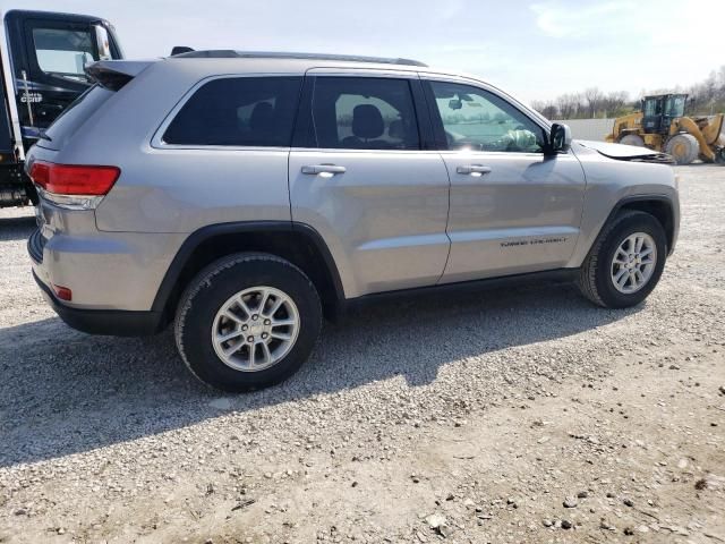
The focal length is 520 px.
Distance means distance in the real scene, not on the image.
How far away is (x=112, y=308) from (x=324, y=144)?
5.04 ft

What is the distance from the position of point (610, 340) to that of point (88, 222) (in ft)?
11.7

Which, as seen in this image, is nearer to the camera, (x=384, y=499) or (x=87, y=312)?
(x=384, y=499)

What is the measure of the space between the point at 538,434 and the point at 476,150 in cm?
199

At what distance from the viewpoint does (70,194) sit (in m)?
2.67

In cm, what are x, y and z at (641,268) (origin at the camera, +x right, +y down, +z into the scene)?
(243, -3, 454)

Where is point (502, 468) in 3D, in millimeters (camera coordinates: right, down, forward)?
(659, 926, 2461)

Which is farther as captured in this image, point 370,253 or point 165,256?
point 370,253

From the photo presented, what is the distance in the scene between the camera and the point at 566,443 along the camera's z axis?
104 inches

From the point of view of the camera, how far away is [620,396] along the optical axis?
122 inches

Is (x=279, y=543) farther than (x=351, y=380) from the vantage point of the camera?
No

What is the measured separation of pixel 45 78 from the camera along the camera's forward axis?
763 centimetres

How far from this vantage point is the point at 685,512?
2.18m

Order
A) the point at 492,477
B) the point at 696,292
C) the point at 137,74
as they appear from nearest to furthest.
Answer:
the point at 492,477 → the point at 137,74 → the point at 696,292

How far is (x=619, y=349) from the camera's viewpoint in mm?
3748

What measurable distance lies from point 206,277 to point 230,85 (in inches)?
43.7

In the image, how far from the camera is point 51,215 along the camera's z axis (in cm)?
279

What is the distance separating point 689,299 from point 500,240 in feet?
7.35

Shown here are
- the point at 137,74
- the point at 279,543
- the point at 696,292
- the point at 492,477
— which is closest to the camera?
the point at 279,543

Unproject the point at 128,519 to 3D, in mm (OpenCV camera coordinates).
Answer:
(-961, 1017, 2145)

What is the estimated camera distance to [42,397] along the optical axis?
10.1 feet

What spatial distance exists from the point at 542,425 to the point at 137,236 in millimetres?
2375

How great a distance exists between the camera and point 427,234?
351 centimetres
